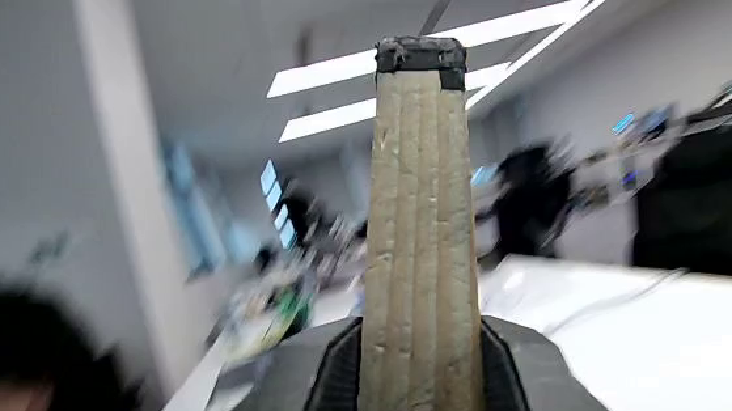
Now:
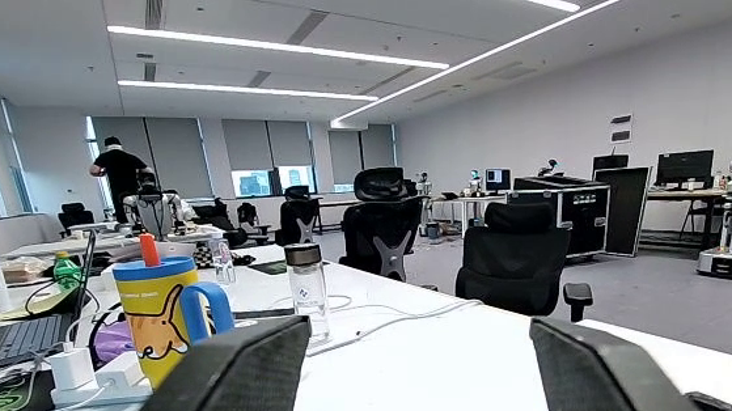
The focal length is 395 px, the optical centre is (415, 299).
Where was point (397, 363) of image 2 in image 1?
[607, 354]
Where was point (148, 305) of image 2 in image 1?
hidden
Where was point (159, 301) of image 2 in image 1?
hidden
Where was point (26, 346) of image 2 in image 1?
hidden
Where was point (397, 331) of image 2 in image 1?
[592, 320]
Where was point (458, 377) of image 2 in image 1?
[691, 364]
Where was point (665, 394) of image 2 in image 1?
on the gripper
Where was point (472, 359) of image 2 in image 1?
[700, 342]
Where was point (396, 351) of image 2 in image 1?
[599, 341]
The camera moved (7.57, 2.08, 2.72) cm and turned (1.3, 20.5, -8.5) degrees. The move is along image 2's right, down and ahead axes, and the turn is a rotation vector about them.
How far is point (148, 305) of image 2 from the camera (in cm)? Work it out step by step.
In image 1: hidden, so can't triangulate
Depth ≈ 44.5 cm
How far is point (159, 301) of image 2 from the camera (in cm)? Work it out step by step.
In image 1: hidden, so can't triangulate
Depth ≈ 44.8 cm
